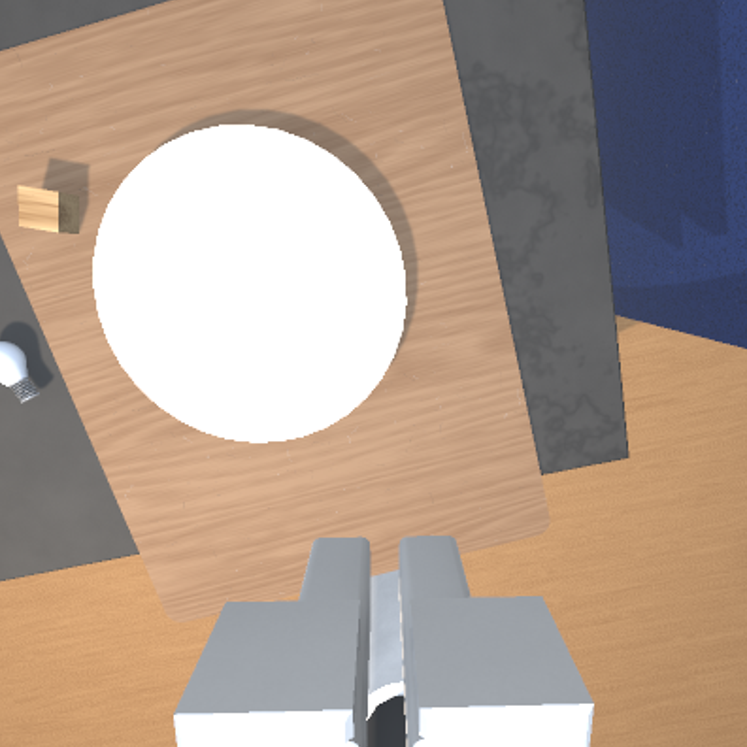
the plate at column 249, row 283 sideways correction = left by 3.6 inches
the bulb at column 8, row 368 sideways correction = left by 10.1 inches
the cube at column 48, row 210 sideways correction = left by 8.3 inches
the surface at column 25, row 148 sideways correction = left by 9.1 inches
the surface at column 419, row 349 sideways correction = right by 1.1 inches
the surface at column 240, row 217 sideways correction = left by 3.7 inches
